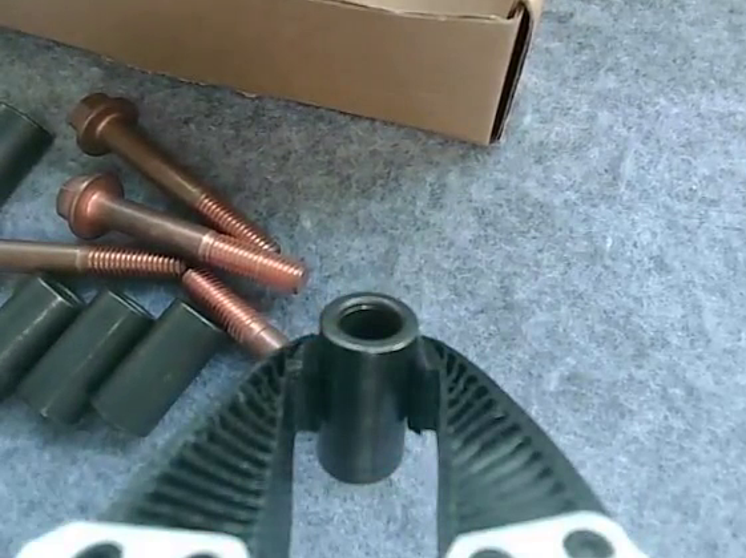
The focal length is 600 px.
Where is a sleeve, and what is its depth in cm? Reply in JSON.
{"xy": [361, 436], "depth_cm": 11.9}
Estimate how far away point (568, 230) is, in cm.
18.0
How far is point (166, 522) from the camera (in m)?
0.08
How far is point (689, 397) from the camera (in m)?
0.17
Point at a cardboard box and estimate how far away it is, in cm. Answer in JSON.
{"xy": [267, 25], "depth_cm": 14.2}
